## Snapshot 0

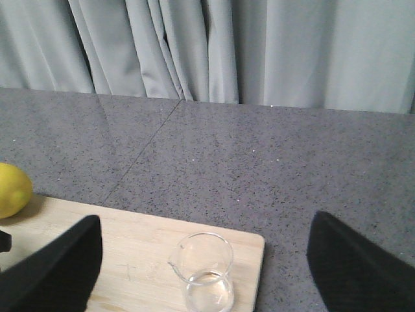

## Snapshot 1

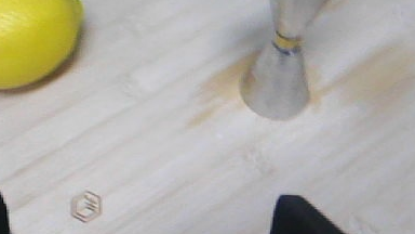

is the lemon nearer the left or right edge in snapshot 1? Left.
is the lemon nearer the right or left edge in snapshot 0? Left.
